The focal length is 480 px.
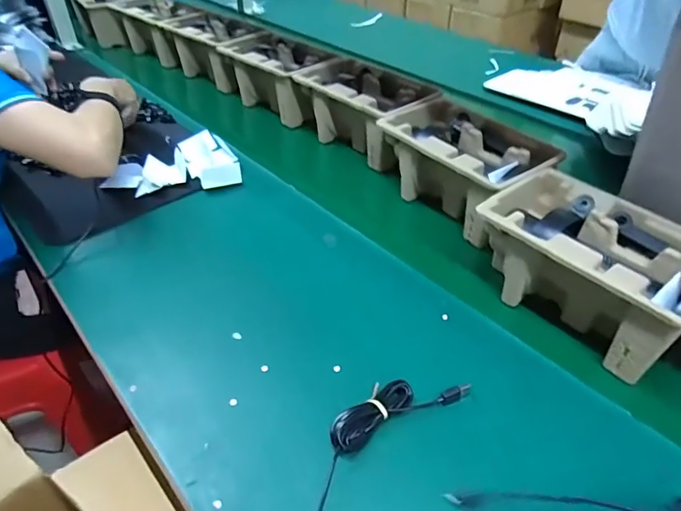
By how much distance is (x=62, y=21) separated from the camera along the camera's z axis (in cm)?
124.2

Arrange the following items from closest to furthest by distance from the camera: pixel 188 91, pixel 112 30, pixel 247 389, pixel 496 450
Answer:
pixel 496 450 < pixel 247 389 < pixel 188 91 < pixel 112 30

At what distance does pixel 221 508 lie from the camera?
0.383m

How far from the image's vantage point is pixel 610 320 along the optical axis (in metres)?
0.493

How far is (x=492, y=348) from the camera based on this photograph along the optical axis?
49.9 cm

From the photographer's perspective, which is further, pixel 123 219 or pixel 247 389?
pixel 123 219

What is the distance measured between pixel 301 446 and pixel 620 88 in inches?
40.11

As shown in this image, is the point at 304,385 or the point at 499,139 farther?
the point at 499,139

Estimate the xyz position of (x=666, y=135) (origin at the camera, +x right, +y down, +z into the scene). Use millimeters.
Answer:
(395, -145, 582)

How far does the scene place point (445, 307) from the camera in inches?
21.75

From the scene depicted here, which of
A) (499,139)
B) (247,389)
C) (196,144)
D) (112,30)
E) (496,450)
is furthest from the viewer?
(112,30)

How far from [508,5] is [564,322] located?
176.0 centimetres

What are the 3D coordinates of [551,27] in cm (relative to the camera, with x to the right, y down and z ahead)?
(91.7, -99.5, 209.3)

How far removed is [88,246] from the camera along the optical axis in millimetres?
634

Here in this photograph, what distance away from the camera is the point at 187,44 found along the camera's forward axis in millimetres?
1039

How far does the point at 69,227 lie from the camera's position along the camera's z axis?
656 millimetres

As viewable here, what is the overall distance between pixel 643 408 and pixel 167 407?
0.466 metres

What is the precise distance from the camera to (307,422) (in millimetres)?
445

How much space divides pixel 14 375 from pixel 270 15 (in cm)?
118.6

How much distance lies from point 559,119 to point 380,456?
746 mm

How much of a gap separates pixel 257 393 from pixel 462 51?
1.128m

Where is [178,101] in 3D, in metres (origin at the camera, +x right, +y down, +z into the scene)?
(-0.405, -0.387, 1.206)

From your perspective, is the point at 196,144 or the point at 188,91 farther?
the point at 188,91
